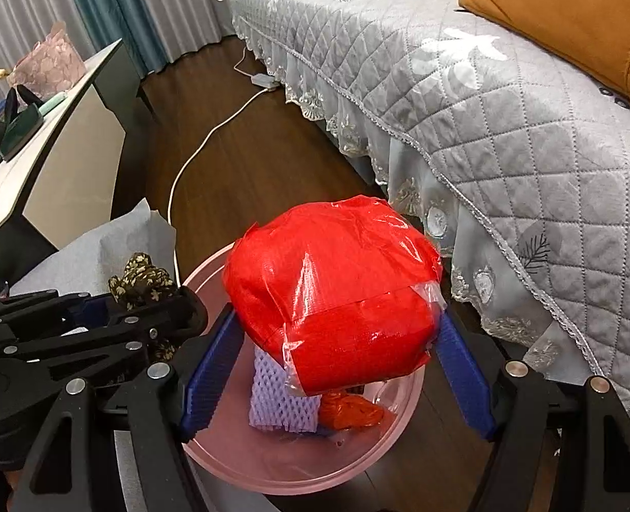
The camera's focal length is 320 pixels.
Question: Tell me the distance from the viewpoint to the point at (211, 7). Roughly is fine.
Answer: 1.46 meters

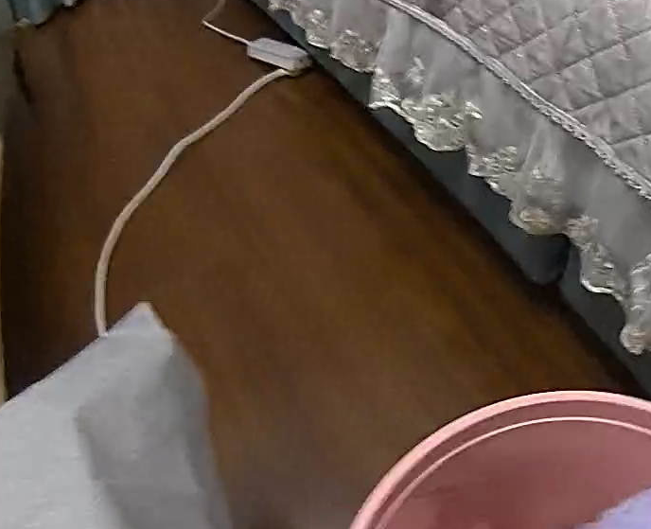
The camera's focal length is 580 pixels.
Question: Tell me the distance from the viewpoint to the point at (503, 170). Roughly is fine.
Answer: 0.55 meters

